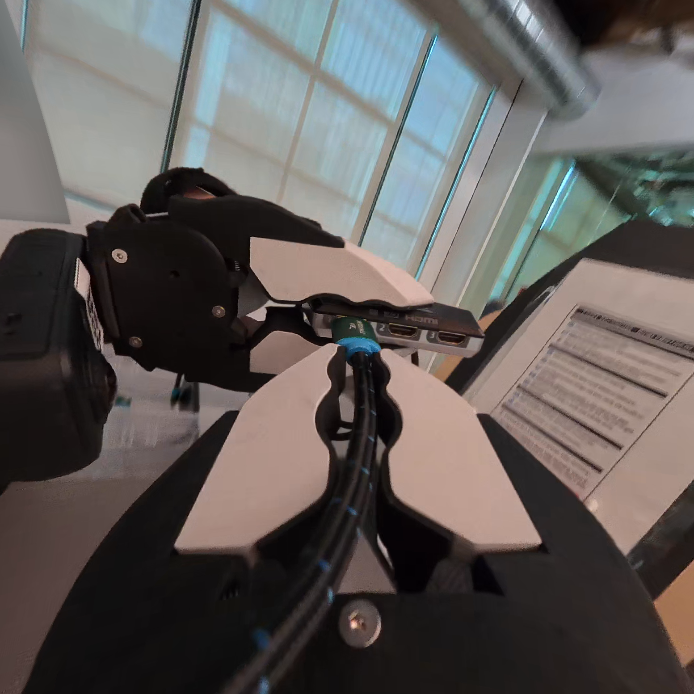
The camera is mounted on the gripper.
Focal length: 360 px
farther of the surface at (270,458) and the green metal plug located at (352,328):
green metal plug located at (352,328)
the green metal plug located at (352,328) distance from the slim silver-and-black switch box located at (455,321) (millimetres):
60
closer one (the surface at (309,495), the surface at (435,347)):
surface at (309,495)
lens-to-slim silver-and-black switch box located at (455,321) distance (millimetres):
186
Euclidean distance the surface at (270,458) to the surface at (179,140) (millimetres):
2974
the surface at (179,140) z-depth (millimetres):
2516
